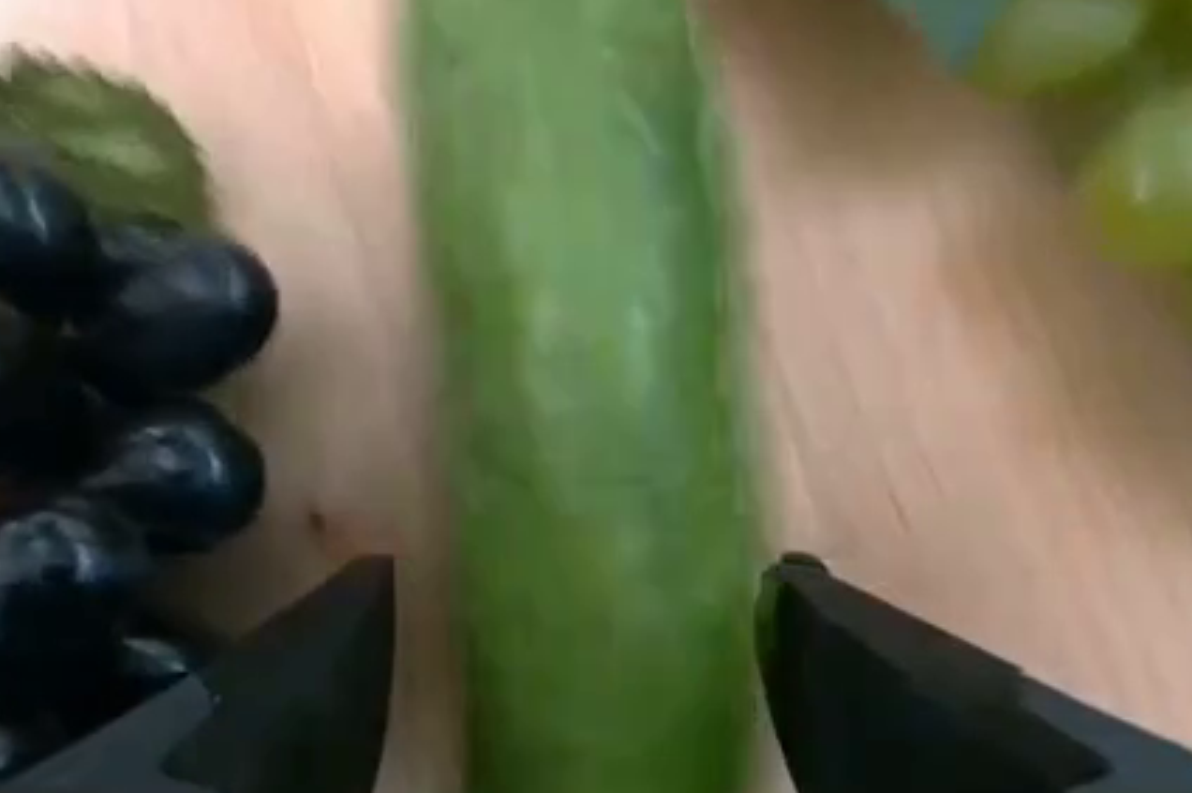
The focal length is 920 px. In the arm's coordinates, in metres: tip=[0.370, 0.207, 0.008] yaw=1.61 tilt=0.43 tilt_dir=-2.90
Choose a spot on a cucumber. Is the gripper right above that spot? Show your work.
Cucumber: pixel (574, 411)
Going straight down, the gripper lands at: (596, 590)
Gap right in the image ≈ -0.003 m
Gap up in the image ≈ 0.021 m
Image right, in the arm's axes = (cos(yaw), sin(yaw)) = (cos(1.61), sin(1.61)) = (-0.039, 0.999)
Image up, in the arm's axes = (-sin(yaw), cos(yaw)) = (-0.999, -0.039)
Move = gap right × image right + gap up × image up = -0.003 × (-0.039, 0.999) + 0.021 × (-0.999, -0.039) = (-0.021, -0.004) m
New position = tip + move = (0.370, 0.207) + (-0.021, -0.004) = (0.349, 0.203) m
Distance to move = √((-0.021)² + (-0.004)²) = 0.021 m
Lined up (within 0.02 m)? 0.021 ≥ 0.02, so no
